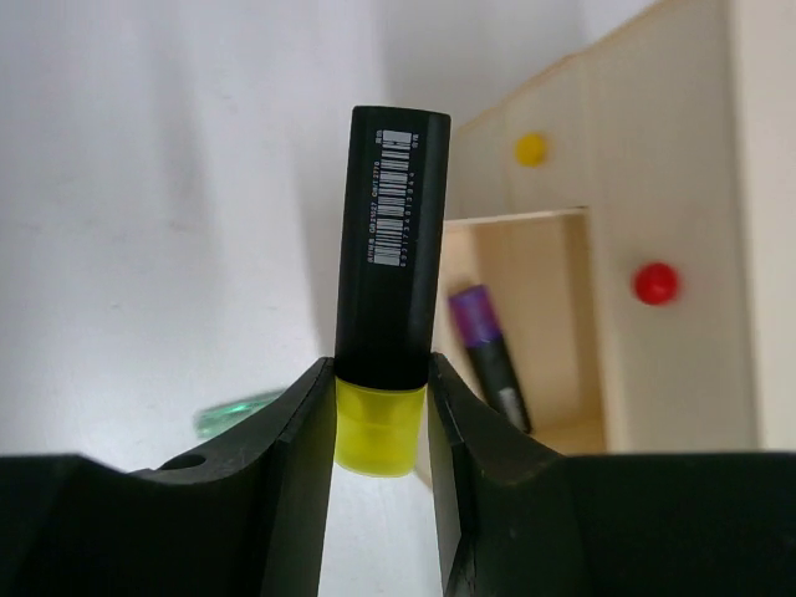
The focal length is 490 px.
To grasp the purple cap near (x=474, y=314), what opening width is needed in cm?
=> about 2.4cm
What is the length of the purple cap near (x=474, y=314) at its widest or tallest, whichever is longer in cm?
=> about 3.4cm
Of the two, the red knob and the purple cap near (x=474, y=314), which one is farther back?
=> the purple cap
